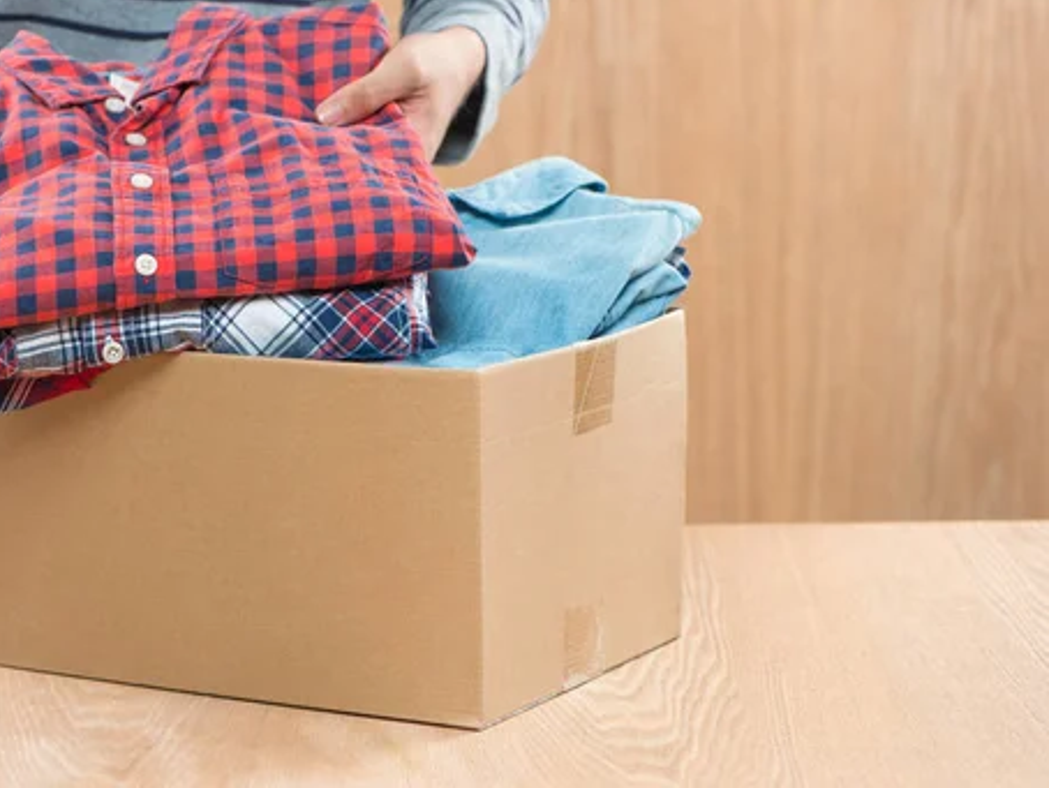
What distance is there between the brown cardboard box seen at <324, 528> and the light blue folded garment seen at <553, 264>? Roughly is fine. Straight line: 0.2 meters.
Estimate how far the folded clothes seen at <153, 176> lies from the packing tape on box seen at <594, 387> in the physical scene. Roughly is fine. Somewhere around 0.3 meters.
Measure the spot at pixel <285, 576> to the shirt collar seen at <95, 75>, straight line. Roughly is fine. 0.3 meters or so.
